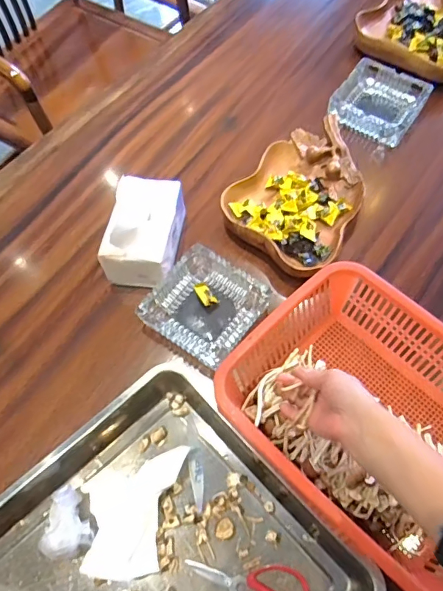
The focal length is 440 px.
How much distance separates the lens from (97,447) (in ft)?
1.922

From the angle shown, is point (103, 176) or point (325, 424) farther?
point (103, 176)

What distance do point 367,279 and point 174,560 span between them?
0.439 metres

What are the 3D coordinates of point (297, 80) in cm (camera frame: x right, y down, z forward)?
(15.8, -43.7, 95.1)

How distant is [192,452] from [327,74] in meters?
0.813

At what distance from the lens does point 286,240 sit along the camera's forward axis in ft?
2.310

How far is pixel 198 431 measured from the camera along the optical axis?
58.8 centimetres

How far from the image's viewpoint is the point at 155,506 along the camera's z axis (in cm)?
53.2

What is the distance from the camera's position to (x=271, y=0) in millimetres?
1079

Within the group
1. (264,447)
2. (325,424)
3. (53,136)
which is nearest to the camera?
(325,424)

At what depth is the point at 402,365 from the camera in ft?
2.040

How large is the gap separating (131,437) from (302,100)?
0.720 metres

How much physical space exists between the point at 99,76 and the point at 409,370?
1631 mm

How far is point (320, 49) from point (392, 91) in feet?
0.707

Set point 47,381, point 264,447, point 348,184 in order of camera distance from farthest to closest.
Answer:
point 348,184
point 47,381
point 264,447

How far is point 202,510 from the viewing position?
533mm

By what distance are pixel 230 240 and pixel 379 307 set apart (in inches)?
10.68

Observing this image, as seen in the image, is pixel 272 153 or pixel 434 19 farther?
pixel 434 19

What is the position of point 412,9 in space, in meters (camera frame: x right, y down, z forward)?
(0.410, -0.605, 0.987)

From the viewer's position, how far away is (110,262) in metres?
0.661

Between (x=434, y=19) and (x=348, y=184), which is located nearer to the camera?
(x=348, y=184)

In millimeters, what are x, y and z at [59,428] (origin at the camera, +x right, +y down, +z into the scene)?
(-221, 184, 601)

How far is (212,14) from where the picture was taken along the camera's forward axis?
1.093m
